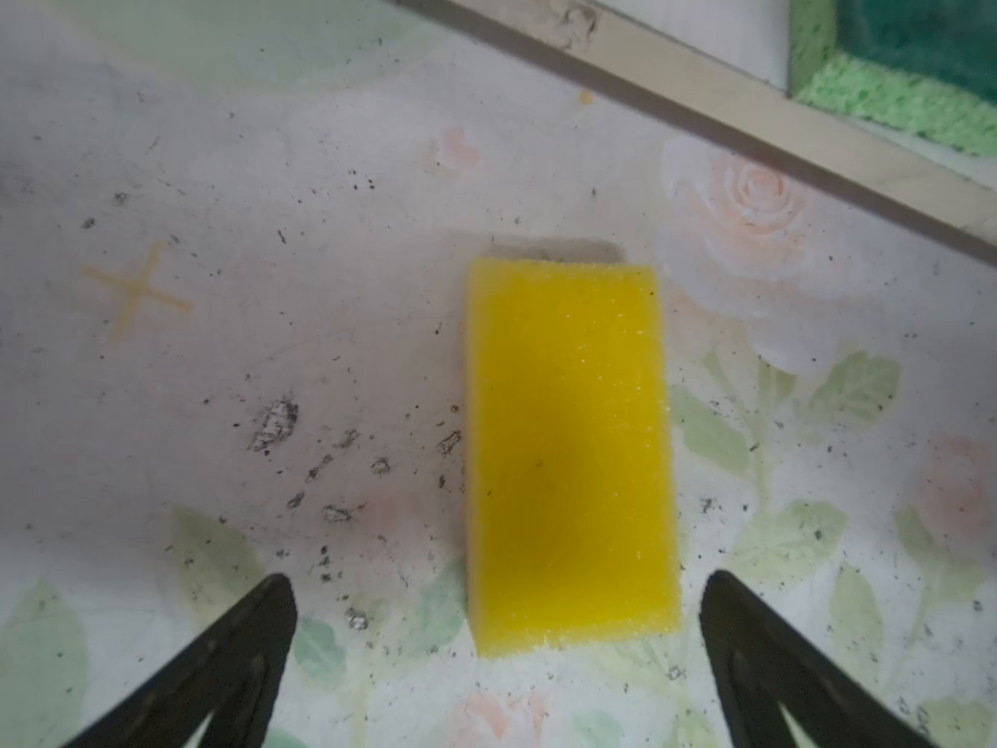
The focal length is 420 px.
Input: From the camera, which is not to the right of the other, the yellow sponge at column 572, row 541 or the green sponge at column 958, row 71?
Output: the yellow sponge
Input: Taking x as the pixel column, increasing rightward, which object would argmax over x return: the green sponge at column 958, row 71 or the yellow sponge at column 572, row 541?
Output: the green sponge
